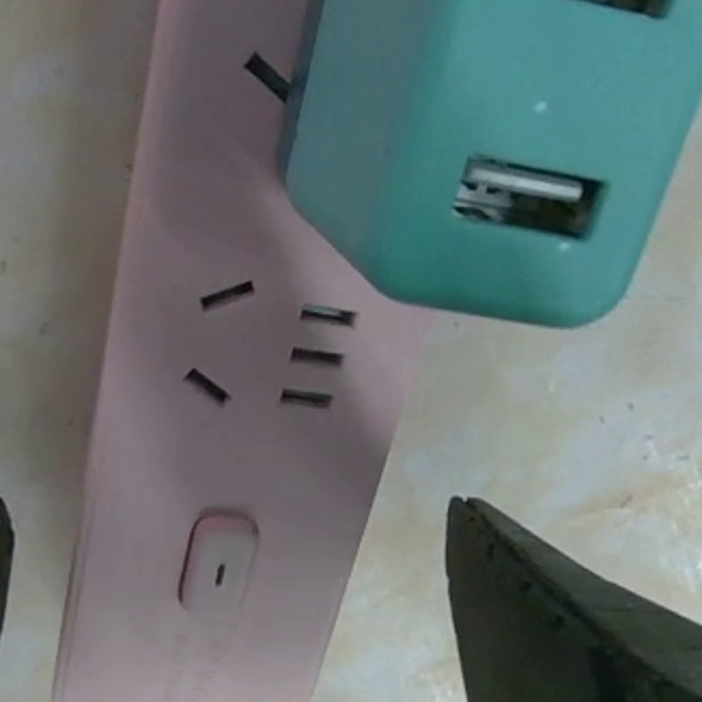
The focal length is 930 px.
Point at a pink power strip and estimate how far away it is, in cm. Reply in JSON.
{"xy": [259, 354], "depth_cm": 13.0}
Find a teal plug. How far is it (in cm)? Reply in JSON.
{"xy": [524, 5], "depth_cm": 7.0}
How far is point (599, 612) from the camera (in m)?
0.097
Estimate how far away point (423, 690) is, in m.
0.197
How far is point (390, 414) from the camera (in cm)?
13.7
